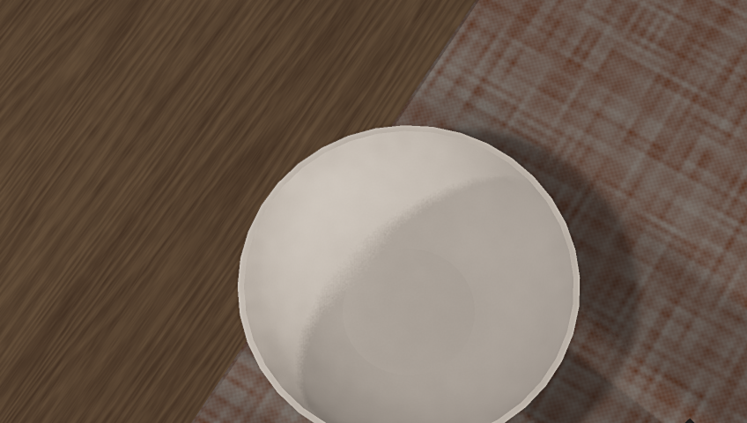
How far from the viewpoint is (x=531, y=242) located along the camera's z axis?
0.81 metres

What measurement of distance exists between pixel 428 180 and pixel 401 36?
852 mm

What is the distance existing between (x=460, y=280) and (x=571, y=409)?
0.277ft

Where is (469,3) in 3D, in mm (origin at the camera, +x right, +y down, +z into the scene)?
(98, -211, 1675)

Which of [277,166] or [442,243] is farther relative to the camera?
[277,166]

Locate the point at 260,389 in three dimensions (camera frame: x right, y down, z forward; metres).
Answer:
(-0.056, 0.088, 0.813)

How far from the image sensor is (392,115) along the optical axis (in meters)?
1.63

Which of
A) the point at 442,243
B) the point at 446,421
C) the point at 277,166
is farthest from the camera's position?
the point at 277,166

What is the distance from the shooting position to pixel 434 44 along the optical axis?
165.9 cm

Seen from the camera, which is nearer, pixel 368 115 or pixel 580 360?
pixel 580 360

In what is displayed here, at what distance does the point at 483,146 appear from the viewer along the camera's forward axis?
80.3 cm

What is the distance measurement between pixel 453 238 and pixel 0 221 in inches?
34.16

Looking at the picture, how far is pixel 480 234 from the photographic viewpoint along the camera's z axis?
0.83 metres

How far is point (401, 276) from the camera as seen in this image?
32.60 inches

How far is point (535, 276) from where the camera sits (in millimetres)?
808

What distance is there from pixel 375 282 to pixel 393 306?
0.050 ft

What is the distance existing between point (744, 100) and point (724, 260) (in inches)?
3.57

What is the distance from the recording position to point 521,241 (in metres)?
0.81

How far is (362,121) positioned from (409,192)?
2.641 ft

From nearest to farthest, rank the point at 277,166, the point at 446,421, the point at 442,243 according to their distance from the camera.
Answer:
the point at 446,421 → the point at 442,243 → the point at 277,166

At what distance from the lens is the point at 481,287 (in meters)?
0.82

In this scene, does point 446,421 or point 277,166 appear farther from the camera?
point 277,166

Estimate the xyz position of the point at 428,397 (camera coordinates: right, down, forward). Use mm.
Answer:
(27, 91, 803)
